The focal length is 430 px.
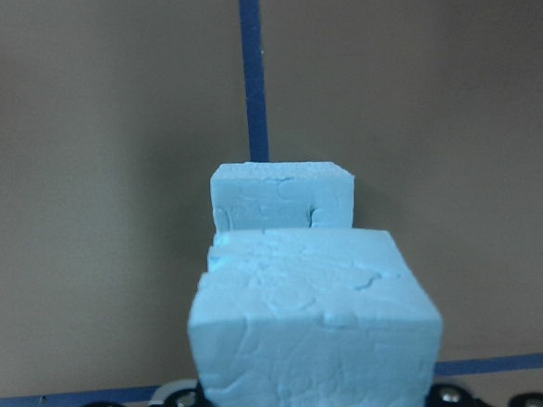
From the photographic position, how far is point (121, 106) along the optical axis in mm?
220

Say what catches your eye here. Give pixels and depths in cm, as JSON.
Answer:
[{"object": "held block", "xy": [315, 333], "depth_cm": 10.5}]

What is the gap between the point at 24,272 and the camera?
237 millimetres

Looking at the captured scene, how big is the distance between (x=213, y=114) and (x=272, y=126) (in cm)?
3.1

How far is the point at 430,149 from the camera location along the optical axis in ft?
0.75

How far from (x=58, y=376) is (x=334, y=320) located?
0.707 feet

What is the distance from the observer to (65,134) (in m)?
0.22

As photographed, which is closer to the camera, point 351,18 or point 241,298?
point 241,298

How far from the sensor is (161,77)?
217 millimetres

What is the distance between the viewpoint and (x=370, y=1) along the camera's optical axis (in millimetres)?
212

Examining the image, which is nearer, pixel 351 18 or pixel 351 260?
pixel 351 260

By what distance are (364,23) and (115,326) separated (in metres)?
0.21

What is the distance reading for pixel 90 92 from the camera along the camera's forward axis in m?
0.22

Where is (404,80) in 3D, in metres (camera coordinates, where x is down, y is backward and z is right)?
(-0.063, -0.220, 0.068)

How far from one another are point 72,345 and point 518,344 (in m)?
0.26

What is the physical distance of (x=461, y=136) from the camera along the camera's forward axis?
0.23m

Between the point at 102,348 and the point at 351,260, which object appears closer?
the point at 351,260

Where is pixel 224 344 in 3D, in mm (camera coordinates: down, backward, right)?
(34, -105, -11)
